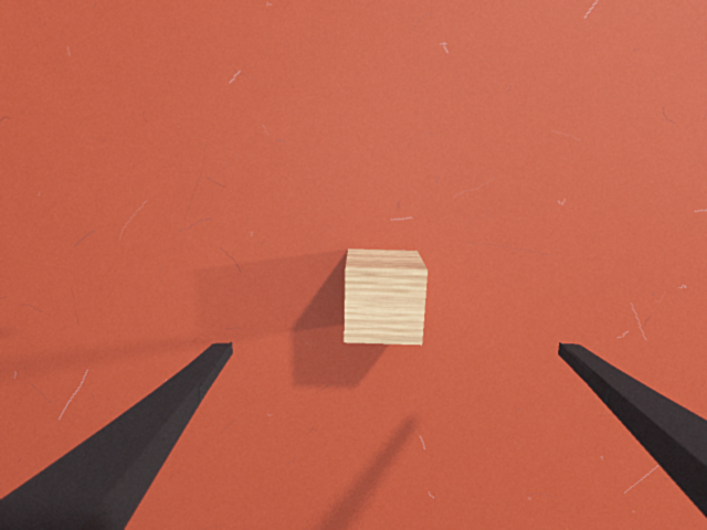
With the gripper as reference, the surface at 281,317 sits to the left.
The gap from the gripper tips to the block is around 0.023 m.
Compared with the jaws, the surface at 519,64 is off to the right.
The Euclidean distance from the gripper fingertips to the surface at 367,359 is 0.060 m.
